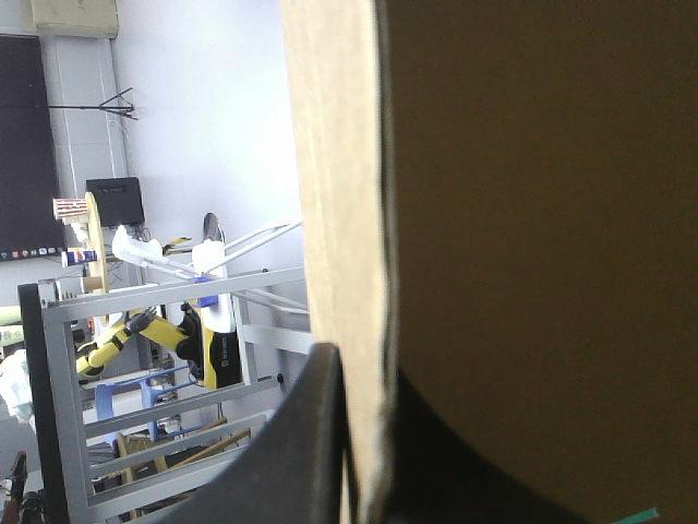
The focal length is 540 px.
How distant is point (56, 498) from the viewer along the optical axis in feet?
3.351

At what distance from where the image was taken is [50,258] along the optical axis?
13.064 feet

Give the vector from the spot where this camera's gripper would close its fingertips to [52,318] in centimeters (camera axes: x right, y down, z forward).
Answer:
(-56.7, 13.0, 93.7)

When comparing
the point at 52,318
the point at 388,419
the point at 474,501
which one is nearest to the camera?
the point at 474,501

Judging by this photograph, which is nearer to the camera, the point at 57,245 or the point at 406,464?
the point at 406,464

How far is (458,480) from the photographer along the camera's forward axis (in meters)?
0.066

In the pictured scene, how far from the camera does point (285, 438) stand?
78mm

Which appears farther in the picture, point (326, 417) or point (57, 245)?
point (57, 245)

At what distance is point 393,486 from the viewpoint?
65 mm

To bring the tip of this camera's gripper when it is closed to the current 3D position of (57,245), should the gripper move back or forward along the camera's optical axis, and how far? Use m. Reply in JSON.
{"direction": "forward", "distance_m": 3.890}

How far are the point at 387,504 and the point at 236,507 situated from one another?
0.056 ft

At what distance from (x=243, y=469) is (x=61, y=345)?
114.2 cm

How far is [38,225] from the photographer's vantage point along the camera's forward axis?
3961 millimetres

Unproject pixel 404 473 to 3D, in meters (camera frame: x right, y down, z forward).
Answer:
(0.007, 0.030, 0.068)

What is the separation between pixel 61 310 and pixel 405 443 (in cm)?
114.2

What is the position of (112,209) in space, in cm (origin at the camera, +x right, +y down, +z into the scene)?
(-161.3, -18.2, 377.9)

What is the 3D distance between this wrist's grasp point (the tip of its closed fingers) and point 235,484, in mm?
55

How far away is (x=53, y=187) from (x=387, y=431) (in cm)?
454.3

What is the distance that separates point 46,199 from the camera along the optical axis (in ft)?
13.164

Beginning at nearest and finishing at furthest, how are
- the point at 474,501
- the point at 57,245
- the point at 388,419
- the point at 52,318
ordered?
the point at 474,501, the point at 388,419, the point at 52,318, the point at 57,245

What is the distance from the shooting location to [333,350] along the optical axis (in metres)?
0.108

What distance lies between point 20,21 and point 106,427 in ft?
11.662

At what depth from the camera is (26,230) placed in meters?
3.911

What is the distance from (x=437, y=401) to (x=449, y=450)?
0.239 ft

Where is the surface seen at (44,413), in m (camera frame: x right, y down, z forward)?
(-0.560, 0.332, 1.016)

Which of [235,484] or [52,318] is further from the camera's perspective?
[52,318]
